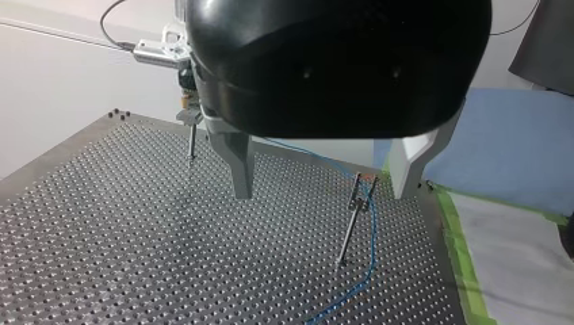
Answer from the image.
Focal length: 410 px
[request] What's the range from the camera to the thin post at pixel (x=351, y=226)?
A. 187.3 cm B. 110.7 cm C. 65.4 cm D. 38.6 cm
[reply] C
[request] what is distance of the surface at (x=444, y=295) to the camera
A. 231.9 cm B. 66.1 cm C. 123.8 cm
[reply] B
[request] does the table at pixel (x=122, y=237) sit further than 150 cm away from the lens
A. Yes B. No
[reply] B
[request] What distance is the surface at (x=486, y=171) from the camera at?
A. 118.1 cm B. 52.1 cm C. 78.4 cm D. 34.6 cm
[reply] A
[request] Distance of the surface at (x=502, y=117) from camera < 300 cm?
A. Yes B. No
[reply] A
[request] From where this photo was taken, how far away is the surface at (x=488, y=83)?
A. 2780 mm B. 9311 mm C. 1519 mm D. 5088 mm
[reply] C
